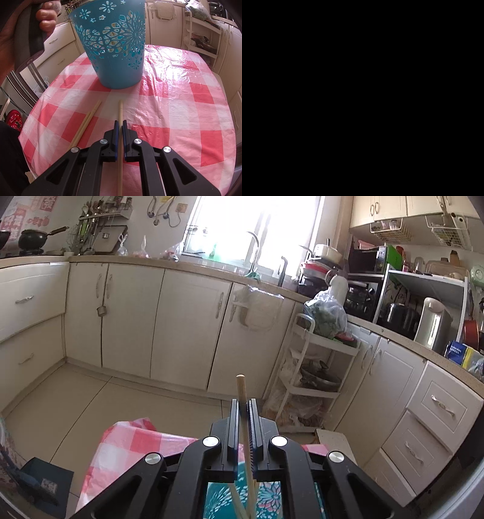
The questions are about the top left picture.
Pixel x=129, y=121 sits 13 cm from the camera.
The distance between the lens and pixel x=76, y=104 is 17 cm.
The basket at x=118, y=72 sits 15 cm from the camera.
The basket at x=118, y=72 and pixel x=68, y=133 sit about 13 cm from each other.
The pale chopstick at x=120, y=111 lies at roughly 14 cm from the camera.
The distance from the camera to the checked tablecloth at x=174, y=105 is 14 cm.
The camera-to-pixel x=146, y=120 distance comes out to 13 cm.
